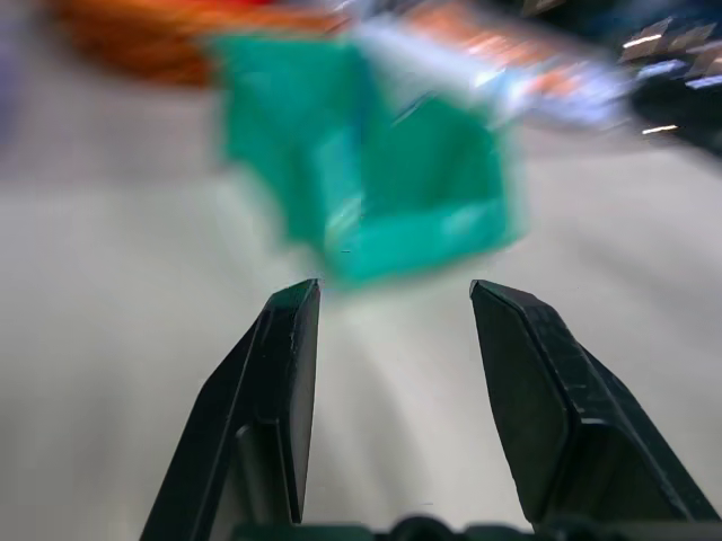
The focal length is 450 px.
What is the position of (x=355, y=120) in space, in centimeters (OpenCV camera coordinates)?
(-0.2, -10.0, 29.2)

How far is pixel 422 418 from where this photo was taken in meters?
0.17

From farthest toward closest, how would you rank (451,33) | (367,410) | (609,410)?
(451,33)
(367,410)
(609,410)

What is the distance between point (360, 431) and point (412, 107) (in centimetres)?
19.5

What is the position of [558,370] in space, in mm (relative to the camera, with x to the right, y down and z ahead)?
(30, 15, 67)

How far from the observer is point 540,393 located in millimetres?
69

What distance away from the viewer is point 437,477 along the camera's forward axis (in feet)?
0.50

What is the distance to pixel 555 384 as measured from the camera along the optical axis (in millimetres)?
66

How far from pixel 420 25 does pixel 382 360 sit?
0.46 metres

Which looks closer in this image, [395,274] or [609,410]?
[609,410]

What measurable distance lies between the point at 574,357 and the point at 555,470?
1.7 cm

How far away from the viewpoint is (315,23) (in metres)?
0.31

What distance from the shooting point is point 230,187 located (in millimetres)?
262

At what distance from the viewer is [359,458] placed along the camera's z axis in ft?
0.50

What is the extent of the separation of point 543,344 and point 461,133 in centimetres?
19.9

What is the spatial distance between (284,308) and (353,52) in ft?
0.79

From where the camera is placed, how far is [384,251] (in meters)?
0.19

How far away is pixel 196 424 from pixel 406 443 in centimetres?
11.5

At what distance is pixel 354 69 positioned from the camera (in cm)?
28.0

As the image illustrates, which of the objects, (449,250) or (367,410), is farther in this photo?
(449,250)

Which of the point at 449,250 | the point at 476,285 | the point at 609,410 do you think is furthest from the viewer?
the point at 449,250

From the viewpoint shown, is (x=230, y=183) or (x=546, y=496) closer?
(x=546, y=496)

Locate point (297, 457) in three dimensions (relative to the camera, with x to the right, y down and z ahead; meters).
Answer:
(-0.009, 0.029, 0.068)
